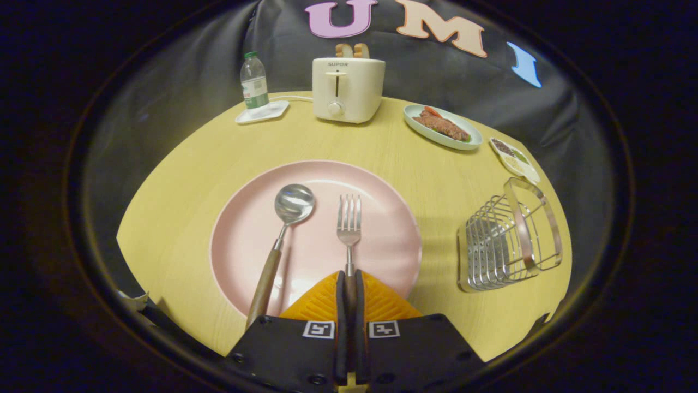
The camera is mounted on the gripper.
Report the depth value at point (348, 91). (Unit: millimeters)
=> 274 millimeters.
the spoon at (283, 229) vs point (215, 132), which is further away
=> Point (215, 132).
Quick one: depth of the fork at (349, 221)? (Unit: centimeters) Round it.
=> 20 centimeters.
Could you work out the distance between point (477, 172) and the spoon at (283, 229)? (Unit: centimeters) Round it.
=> 36 centimeters.
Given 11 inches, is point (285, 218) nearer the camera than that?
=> Yes.
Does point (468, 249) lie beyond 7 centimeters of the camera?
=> Yes.
